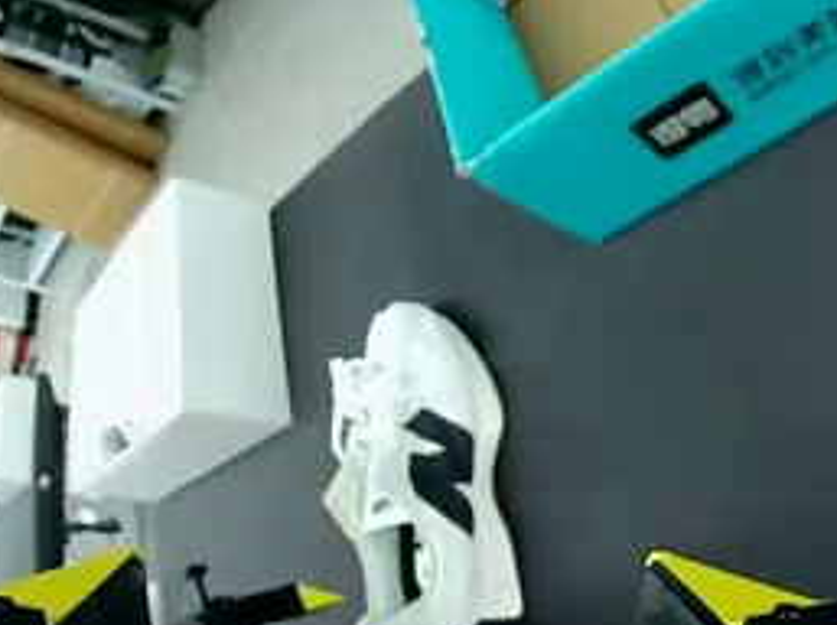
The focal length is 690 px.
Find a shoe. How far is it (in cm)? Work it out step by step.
Position in the image: (411, 402)
Edges: (332, 482), (494, 467)
Span in pixels = sqrt((494 - 332)**2 + (482 - 467)**2) = 163 px
True span ~ 12.7 cm
Depth = focal length * true span / span in pixels = 690 * 12.7 / 163 = 53.8 cm
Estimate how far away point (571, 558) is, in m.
0.47
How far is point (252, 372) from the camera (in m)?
0.76
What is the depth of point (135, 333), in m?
0.81
